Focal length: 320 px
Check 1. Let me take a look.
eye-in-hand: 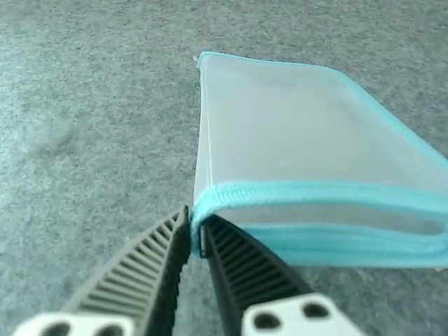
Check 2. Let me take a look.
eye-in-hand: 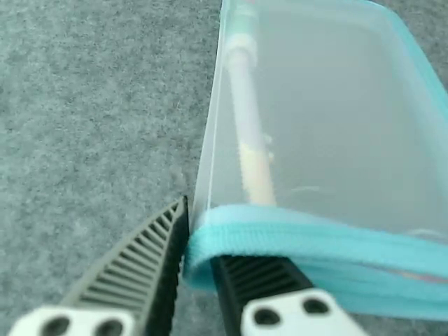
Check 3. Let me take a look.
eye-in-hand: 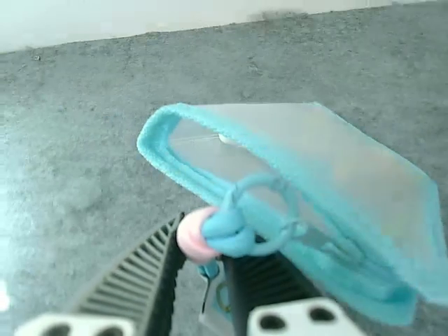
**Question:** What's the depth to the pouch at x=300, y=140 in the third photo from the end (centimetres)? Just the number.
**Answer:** 22.0

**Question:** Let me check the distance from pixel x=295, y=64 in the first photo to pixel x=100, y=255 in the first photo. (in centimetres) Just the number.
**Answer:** 22.8

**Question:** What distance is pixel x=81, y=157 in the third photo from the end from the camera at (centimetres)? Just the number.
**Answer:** 23.1

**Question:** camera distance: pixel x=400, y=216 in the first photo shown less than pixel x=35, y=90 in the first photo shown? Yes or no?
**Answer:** yes

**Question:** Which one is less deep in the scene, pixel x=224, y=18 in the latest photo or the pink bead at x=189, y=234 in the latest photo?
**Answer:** pink bead at x=189, y=234 in the latest photo

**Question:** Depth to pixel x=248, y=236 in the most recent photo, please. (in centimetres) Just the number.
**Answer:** 9.7

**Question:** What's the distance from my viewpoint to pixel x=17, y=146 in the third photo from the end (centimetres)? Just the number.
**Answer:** 23.7

